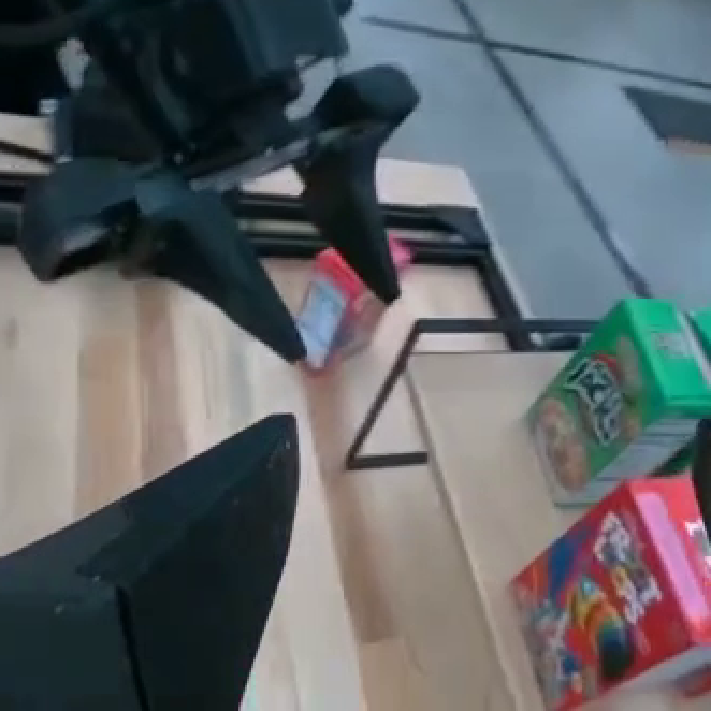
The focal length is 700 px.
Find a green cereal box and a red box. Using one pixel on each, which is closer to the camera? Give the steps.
Green cereal box: at (615, 413), depth ≈ 39.1 cm
Red box: at (630, 615), depth ≈ 30.0 cm
Depths: 30.0 < 39.1
Answer: red box
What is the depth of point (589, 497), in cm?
42.8
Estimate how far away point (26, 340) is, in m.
0.545
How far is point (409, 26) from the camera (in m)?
3.092
